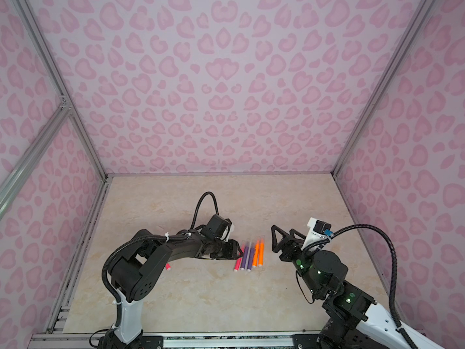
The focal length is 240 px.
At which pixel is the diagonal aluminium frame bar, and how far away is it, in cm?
(59, 118), 87.1 cm
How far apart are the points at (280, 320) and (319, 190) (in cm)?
65.0
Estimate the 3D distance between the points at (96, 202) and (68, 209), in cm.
19.0
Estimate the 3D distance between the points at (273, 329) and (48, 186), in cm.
91.6
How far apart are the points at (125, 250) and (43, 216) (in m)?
0.502
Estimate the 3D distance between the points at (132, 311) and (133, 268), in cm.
13.5
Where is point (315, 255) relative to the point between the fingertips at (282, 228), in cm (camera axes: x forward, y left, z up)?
-18.3, -1.9, -3.6
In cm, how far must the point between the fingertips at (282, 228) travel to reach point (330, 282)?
22.0
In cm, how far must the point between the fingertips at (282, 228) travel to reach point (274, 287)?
27.1
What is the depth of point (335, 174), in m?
1.250
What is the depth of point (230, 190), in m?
1.166
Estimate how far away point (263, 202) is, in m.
1.122
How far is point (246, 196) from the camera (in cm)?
115.7
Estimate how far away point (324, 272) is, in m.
0.527
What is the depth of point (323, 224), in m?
0.613
